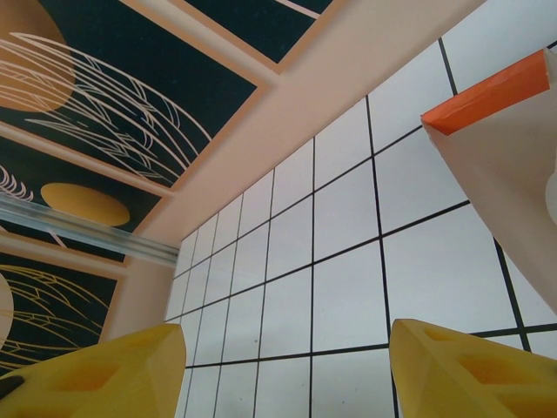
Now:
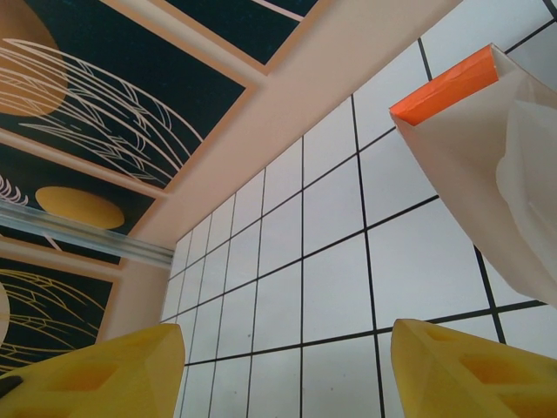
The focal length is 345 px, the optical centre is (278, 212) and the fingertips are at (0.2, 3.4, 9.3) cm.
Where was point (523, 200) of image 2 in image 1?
out of view
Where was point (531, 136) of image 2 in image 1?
out of view
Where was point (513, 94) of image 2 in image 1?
out of view
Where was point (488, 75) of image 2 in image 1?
[538, 82]
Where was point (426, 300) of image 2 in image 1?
[448, 316]
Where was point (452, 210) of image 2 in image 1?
[486, 220]
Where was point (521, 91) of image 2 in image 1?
out of view
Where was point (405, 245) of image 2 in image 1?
[424, 255]
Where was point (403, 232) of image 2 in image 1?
[423, 242]
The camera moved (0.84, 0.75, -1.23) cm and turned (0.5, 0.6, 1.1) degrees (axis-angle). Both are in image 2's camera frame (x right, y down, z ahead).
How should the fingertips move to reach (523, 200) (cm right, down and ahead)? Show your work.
Match in image 1: out of view, so can't triangulate
Depth by eye ~ 14.8 cm
Right of the camera ~ 10.7 cm
Down from the camera ~ -0.5 cm
Offset = (right, down, depth) - fingertips = (10.7, -0.5, 14.8) - (0.2, 3.4, 9.3) = (10.5, -3.9, 5.5) cm
Between the fingers? no
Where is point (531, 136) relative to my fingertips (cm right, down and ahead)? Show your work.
Match in image 1: out of view, so can't triangulate
Depth by eye ~ 13.9 cm
Right of the camera = (x - centre x) * depth / focal length = (531 - 278) * 13.9 / 345 = 10.2 cm
Down from the camera = (y - centre y) * depth / focal length = (136 - 212) * 13.9 / 345 = -3.1 cm
Offset = (right, down, depth) - fingertips = (10.2, -3.1, 13.9) - (0.2, 3.4, 9.3) = (10.0, -6.5, 4.6) cm
Between the fingers? no
